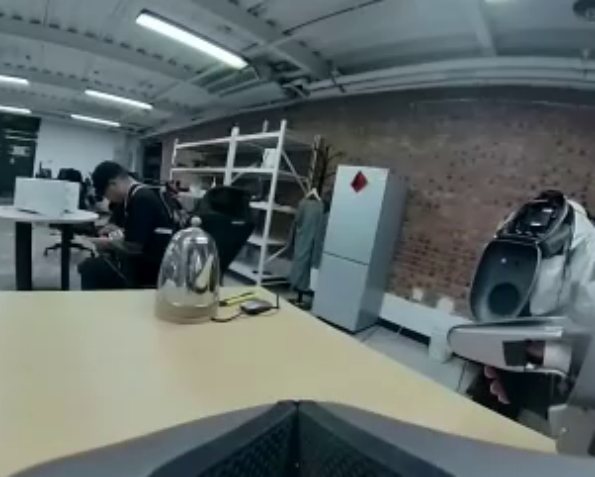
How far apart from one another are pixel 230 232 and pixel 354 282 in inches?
59.09

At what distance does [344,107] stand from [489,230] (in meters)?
2.143

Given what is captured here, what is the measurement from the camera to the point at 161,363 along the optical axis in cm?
46.0

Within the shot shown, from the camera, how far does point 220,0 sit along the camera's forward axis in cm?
226.7

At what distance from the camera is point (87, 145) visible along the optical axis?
16.041 ft

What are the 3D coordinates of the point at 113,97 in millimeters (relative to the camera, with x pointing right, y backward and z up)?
(-3103, -4385, 2442)

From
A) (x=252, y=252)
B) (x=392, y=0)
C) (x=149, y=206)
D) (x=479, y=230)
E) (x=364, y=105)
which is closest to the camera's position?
(x=149, y=206)

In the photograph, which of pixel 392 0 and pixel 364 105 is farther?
pixel 364 105

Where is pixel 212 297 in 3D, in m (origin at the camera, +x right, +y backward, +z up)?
(-0.200, -0.674, -0.138)

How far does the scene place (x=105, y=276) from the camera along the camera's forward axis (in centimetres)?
149.0

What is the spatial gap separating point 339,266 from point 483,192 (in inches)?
58.11

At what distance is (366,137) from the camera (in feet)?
10.626

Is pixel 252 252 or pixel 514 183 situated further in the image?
pixel 252 252

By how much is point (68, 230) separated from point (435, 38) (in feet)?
12.080

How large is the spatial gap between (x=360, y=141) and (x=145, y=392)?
10.965 ft

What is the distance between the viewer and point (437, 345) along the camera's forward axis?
7.563ft

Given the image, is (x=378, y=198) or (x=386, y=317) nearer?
(x=378, y=198)

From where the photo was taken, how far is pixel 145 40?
10.340 ft

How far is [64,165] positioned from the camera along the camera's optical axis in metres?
4.818

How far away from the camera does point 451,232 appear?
8.547ft

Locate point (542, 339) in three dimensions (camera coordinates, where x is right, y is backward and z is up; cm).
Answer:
(18.2, -17.7, -7.2)

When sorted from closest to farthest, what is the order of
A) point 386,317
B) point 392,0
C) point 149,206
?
point 149,206 < point 392,0 < point 386,317

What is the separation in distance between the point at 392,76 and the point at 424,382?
9.381 feet
